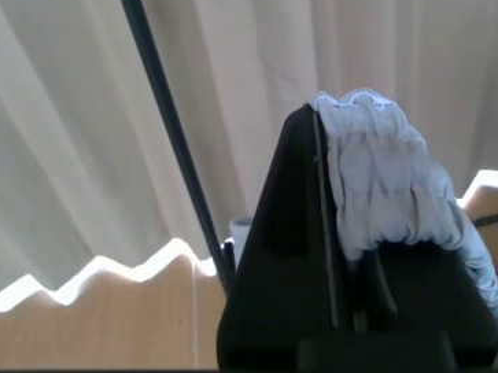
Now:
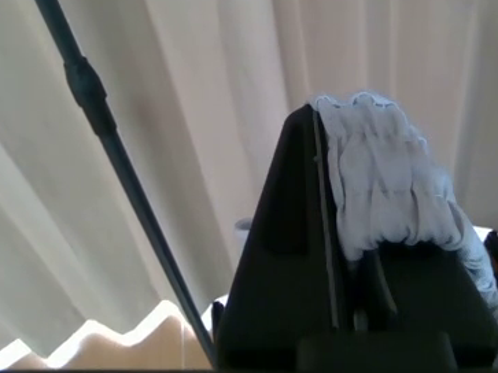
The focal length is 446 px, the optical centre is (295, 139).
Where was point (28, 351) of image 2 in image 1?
[37, 288]
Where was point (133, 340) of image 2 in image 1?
[144, 276]
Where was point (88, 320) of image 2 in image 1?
[97, 255]
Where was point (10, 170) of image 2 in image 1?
[21, 68]
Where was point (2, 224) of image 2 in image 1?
[12, 133]
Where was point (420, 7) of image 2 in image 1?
out of view
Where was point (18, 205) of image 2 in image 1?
[29, 111]
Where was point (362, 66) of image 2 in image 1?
out of view
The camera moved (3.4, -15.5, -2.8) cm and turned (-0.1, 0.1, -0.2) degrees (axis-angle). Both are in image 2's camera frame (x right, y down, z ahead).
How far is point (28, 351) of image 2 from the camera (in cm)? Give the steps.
Same point in image 1: (37, 288)
Lens distortion: small
Without the rotation = (37, 288) rotated by (0.1, -0.1, 0.2) degrees = (36, 286)
Parallax in y = 286 - 351 = -65 px
Pixels from centre = 286 - 139 = 147 px
Depth = (focal length * move down - pixels from centre * move ahead) / parallax = (446 * (-15.5) - 147 * (-2.8)) / (-65) = (-6913 - (-411.6)) / (-65) = -6501.4 / (-65) = 100.0 cm
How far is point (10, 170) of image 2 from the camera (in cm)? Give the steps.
Same point in image 1: (21, 68)
Lens distortion: small
Without the rotation = (21, 68) rotated by (0.1, -0.1, 0.2) degrees = (20, 66)
Parallax in y = 66 - 170 = -104 px
Pixels from centre = 66 - 139 = -73 px
Depth = (focal length * move down - pixels from centre * move ahead) / parallax = (446 * (-15.5) - (-73) * (-2.8)) / (-104) = (-6913 - 204.4) / (-104) = -7117.4 / (-104) = 68.4 cm
